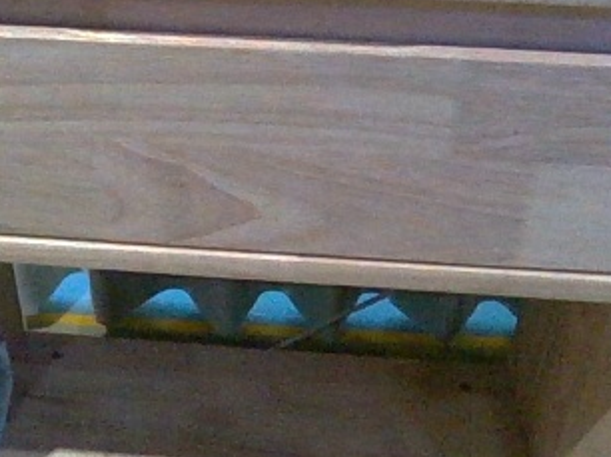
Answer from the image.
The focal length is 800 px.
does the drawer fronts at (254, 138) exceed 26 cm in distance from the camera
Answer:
Yes
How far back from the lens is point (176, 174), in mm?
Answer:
About 444 mm.
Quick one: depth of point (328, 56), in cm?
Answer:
It's roughly 39.9 cm from the lens.
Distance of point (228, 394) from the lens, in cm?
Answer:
85.7 cm, roughly.
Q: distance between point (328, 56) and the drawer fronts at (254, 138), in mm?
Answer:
Roughly 61 mm.
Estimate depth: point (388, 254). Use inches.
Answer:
Depth: 18.5 in.
